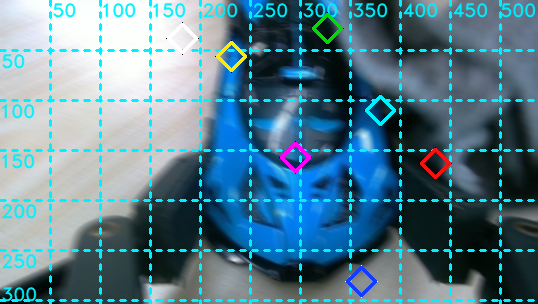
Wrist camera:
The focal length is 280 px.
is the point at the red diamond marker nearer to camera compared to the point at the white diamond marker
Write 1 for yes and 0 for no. 1
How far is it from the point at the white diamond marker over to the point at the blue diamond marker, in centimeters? 15.0cm.
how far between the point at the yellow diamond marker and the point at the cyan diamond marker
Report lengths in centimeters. 5.6cm.
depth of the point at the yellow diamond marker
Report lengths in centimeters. 10.1cm.
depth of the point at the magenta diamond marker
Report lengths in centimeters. 8.2cm.
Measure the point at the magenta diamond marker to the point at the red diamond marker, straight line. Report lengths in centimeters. 4.0cm.
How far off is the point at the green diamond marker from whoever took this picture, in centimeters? 9.6cm.
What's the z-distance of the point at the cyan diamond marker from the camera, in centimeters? 8.9cm.
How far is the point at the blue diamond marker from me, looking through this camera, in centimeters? 10.0cm.
